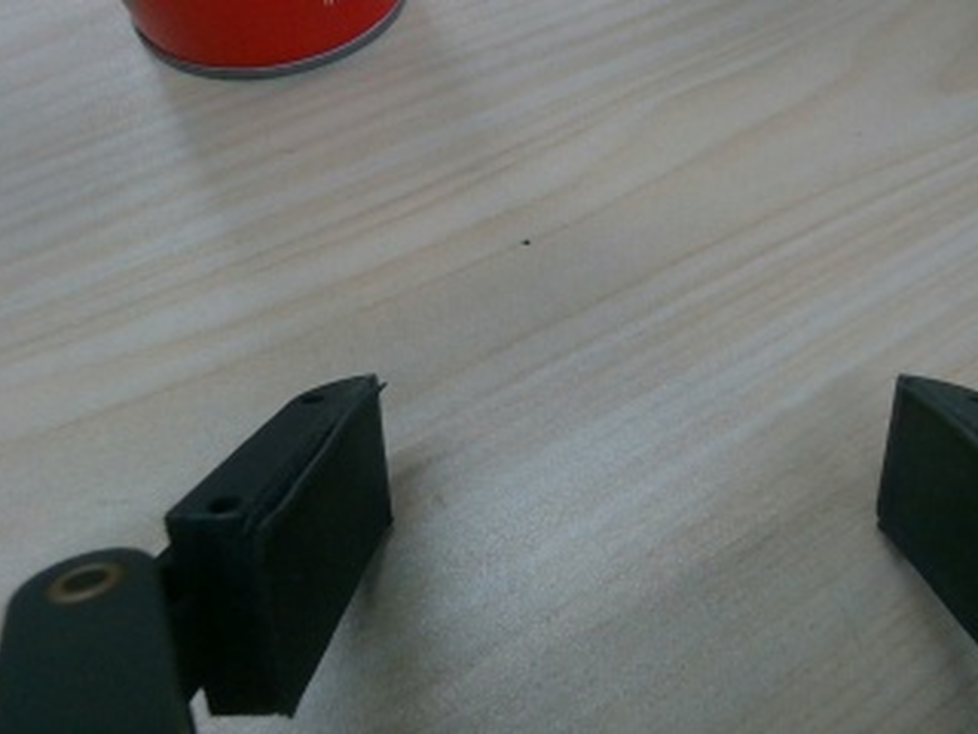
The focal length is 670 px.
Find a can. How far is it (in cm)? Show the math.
Position in the image: (227, 38)
Endpoints: (142, 39), (371, 39)
Apparent span = 371 − 142 = 229 px
Physical span ≈ 5.3 cm
Depth = focal length × physical span / apparent span = 670 × 5.3 / 229 = 15.5 cm
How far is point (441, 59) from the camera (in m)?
0.159
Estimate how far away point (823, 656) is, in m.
0.097
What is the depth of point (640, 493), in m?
0.108
